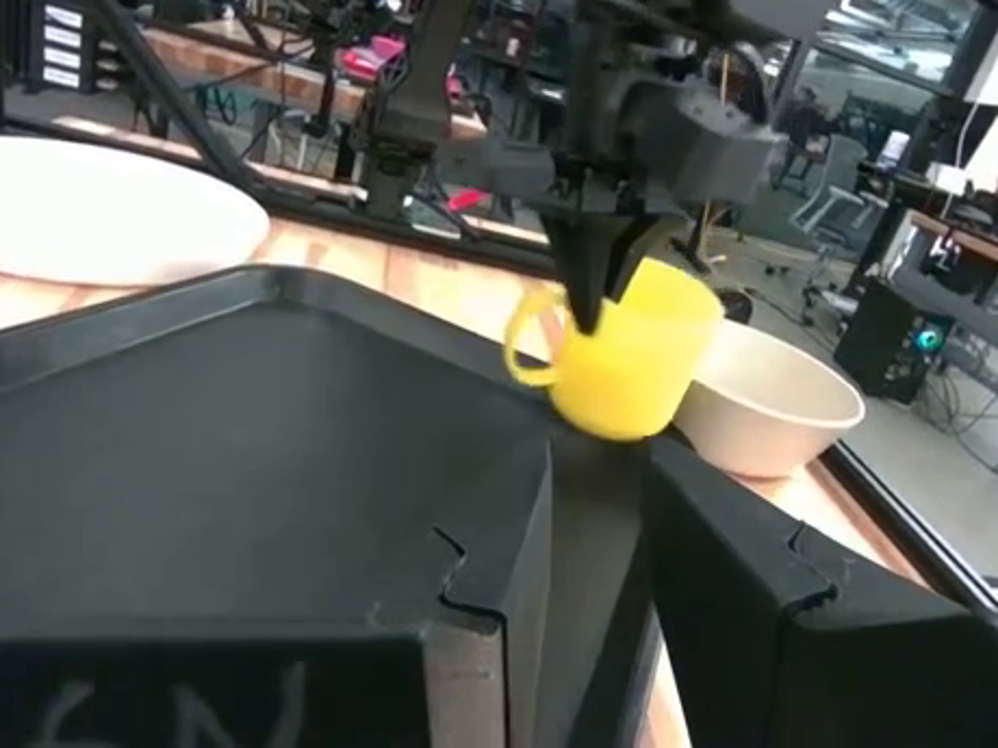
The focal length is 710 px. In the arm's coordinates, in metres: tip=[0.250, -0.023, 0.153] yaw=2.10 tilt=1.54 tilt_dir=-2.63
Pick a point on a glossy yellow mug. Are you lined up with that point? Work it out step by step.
Glossy yellow mug: at (625, 350)
Going straight down, the gripper lands: below the picture
Gap right in the picture ≈ 0.059 m
Gap up in the picture ≈ 0.276 m
Picture right, in the arm's axes = (cos(yaw), sin(yaw)) = (cos(2.10), sin(2.10)) = (-0.505, 0.863)
Picture up, in the arm's axes = (-sin(yaw), cos(yaw)) = (-0.863, -0.505)
Move = gap right * picture right + gap up * picture up = 0.059 * (-0.505, 0.863) + 0.276 * (-0.863, -0.505) = (-0.268, -0.088) m
New position = tip + move = (0.250, -0.023) + (-0.268, -0.088) = (-0.018, -0.111) m
Length of the move = sqrt((-0.268)^2 + (-0.088)^2) = 0.282 m
Lined up (within 0.02 m)? 0.282 >= 0.02, so no
